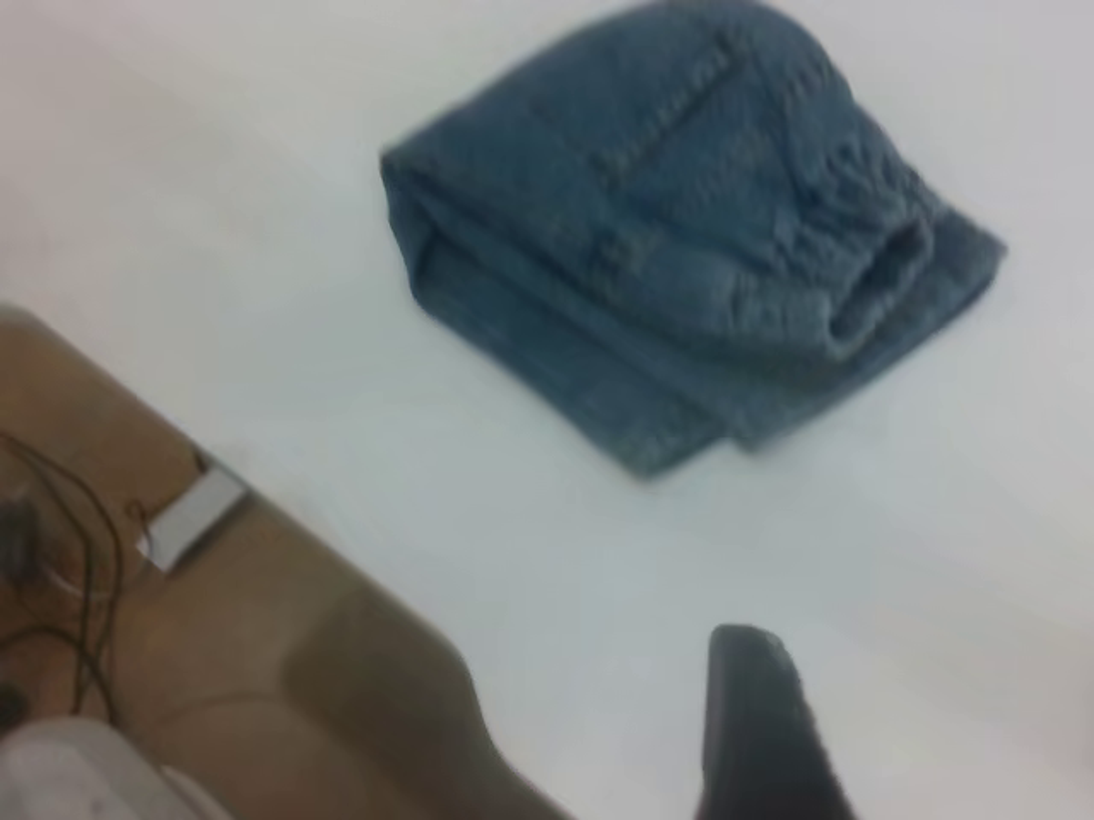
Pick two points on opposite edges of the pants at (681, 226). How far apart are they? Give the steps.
True size ≈ 23.0 cm
Endpoints: (500, 363), (853, 98)
Apparent size = √((853 − 500)² + (363 − 98)²) = 441 px
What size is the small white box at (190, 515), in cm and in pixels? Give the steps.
True size ≈ 5.4 cm
Endpoints: (147, 558), (231, 476)
Apparent size = √((231 − 147)² + (558 − 476)²) = 117 px
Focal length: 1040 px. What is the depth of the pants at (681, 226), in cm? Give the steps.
Distance from the camera = focal length × true size ÷ apparent size = 1040 × 23.0 ÷ 441 = 54.2 cm
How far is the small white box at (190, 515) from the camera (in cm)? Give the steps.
Distance from the camera = focal length × true size ÷ apparent size = 1040 × 5.4 ÷ 117 = 48.0 cm
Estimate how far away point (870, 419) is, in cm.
51.2
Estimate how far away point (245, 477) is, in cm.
50.9
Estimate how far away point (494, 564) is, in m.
0.481
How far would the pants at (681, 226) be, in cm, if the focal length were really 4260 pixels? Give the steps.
Distance from the camera = focal length × true size ÷ apparent size = 4260 × 23.0 ÷ 441 = 222.2 cm
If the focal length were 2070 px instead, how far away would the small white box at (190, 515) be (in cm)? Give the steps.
Distance from the camera = focal length × true size ÷ apparent size = 2070 × 5.4 ÷ 117 = 95.5 cm
